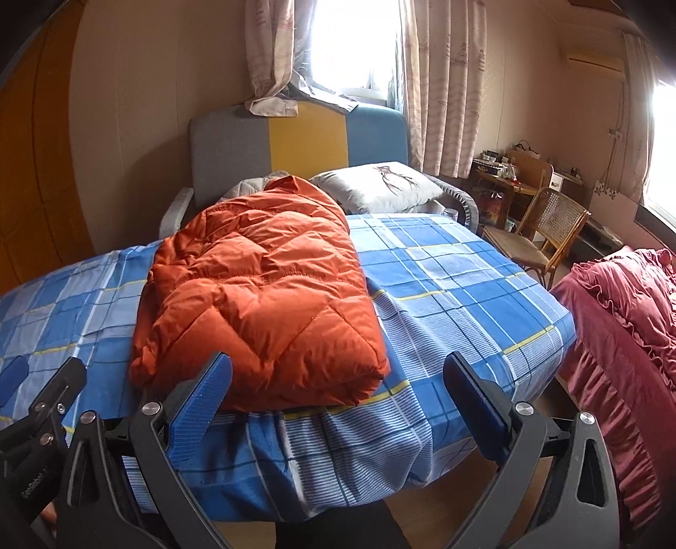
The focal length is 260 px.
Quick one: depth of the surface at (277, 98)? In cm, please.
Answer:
98 cm
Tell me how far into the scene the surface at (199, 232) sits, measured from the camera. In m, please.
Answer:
0.31 m
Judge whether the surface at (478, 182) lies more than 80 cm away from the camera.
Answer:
Yes
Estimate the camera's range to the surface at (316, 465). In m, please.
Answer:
0.20 m
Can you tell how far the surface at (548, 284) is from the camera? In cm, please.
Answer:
100 cm
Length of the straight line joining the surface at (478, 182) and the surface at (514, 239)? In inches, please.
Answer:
27 in
